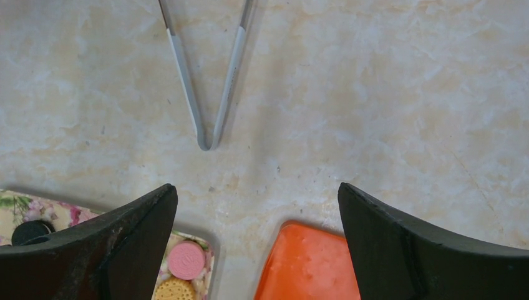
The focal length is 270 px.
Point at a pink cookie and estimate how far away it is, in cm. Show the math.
Position in the image: (186, 259)
Opposite edges: (186, 241), (186, 279)
Apparent size = 279 - 241 = 38 px
True size: about 4.5 cm
Depth = focal length * true size / apparent size = 270 * 4.5 / 38 = 32.0 cm
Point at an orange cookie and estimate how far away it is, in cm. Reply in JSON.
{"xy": [175, 289], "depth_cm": 31.5}
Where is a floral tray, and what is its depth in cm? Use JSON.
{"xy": [24, 207], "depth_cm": 33.4}
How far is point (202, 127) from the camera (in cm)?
32.9
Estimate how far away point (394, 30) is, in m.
0.320
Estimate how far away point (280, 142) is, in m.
0.325
